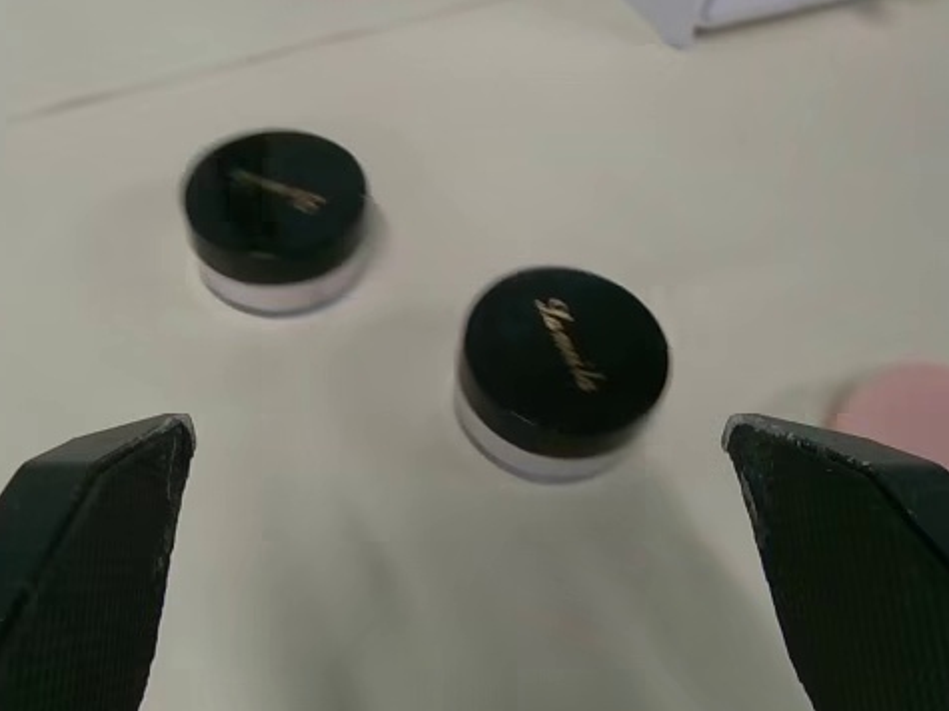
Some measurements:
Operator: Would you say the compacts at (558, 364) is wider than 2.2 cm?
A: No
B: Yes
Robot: B
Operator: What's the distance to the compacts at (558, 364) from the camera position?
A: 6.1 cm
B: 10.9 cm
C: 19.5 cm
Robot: C
